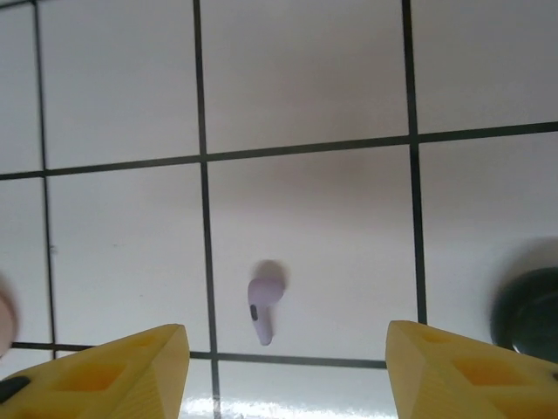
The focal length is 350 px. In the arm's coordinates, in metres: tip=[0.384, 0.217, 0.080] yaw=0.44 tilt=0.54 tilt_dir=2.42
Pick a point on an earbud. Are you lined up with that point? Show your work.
Earbud: at (264, 307)
Spot straight below the gripper: (320, 290)
Error right in the image ≈ -0.026 m
Error up in the image ≈ -0.008 m
Image right, in the arm's axes = (cos(yaw), sin(yaw)) = (cos(0.44), sin(0.44)) = (0.905, 0.426)
Image up, in the arm's axes = (-sin(yaw), cos(yaw)) = (-0.426, 0.905)
Move = error right · image right + error up · image up = -0.026 · (0.905, 0.426) + (-0.008) · (-0.426, 0.905) = (-0.020, -0.018) m
New position = tip + move = (0.384, 0.217) + (-0.020, -0.018) = (0.364, 0.199) m
Distance to move = √((-0.020)² + (-0.018)²) = 0.027 m
Lined up (within 0.02 m)? 0.027 ≥ 0.02, so no
